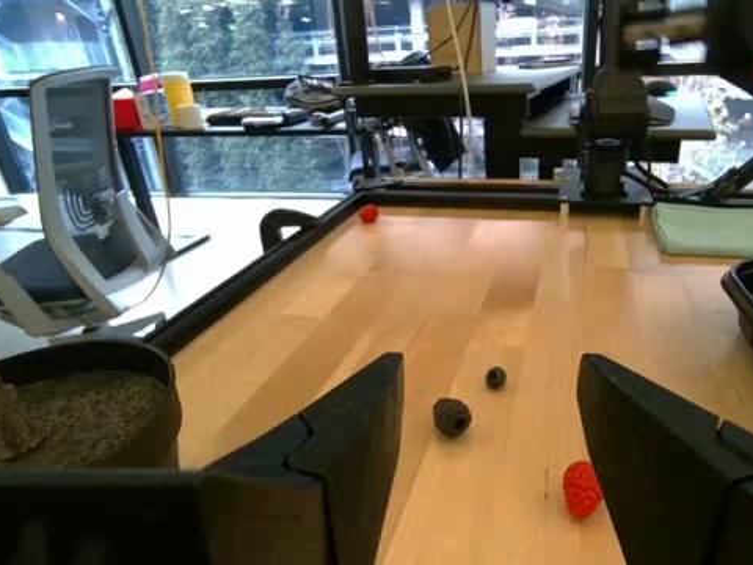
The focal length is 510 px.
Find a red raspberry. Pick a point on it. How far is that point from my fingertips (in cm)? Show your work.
Where the fingertips would meet: pixel (495, 376), depth ~ 11.0 cm
Red raspberry: pixel (581, 487), depth ~ 28.1 cm
Ahead = object depth - fingertip depth = 28.1 - 11.0 = 17.1 cm
Right of the fingertips ~ 6.4 cm
Down from the fingertips ~ 9.2 cm
Straight-line distance = sqrt(ahead**2 + right**2 + down**2) = sqrt(17.1**2 + 6.4**2 + 9.2**2) = 20.4 cm
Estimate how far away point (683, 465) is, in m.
0.068
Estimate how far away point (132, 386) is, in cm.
25.7
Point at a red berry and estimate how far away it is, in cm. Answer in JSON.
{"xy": [369, 212], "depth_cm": 76.7}
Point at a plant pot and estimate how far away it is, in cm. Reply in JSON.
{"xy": [96, 355], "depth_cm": 26.7}
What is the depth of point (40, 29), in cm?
319.4
